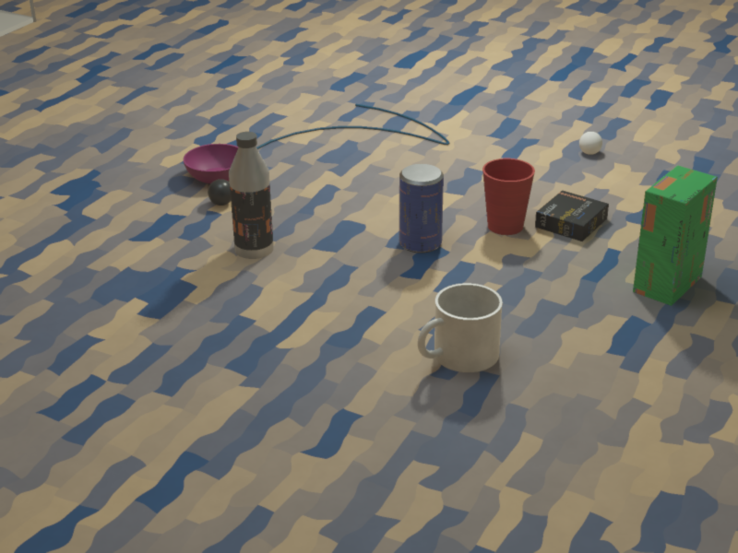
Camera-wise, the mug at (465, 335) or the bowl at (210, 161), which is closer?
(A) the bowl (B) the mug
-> B
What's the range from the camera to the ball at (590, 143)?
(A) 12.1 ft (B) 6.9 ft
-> B
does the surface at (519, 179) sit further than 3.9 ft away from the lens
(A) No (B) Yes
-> B
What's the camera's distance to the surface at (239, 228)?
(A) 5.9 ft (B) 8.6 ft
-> A
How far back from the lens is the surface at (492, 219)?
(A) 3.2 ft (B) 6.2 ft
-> B
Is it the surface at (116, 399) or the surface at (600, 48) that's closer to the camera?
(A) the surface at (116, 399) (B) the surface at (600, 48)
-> A
